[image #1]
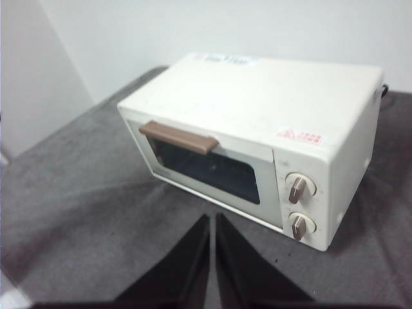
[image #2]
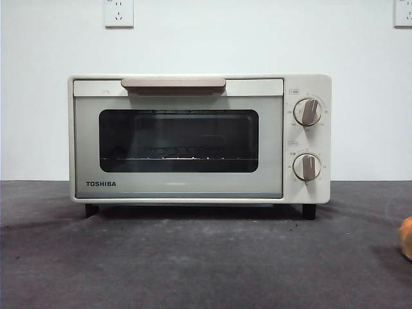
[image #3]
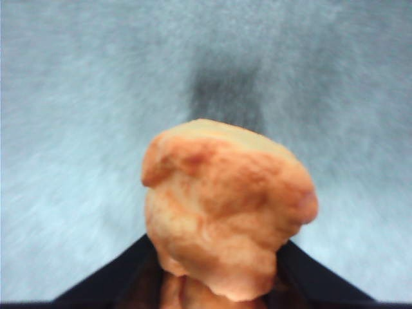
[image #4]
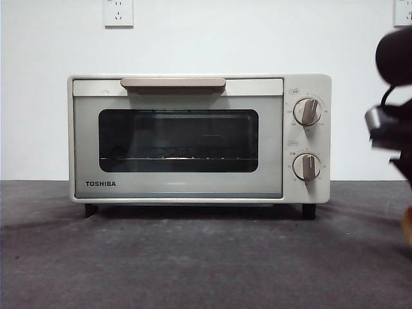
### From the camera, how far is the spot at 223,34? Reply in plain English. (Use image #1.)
86.1 cm or so.

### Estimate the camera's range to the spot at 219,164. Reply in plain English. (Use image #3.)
7.8 cm.

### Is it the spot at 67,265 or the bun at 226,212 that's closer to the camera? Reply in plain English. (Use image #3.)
It's the bun at 226,212.

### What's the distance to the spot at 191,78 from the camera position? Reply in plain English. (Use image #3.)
Approximately 12.1 cm.

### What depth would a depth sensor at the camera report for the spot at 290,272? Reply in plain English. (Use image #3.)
Somewhere near 7.8 cm.

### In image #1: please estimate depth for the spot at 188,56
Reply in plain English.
Approximately 59.1 cm.

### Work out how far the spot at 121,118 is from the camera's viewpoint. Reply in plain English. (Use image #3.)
Its depth is about 13.1 cm.

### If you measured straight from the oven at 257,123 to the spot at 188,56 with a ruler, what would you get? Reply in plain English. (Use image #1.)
The distance is about 29.8 cm.

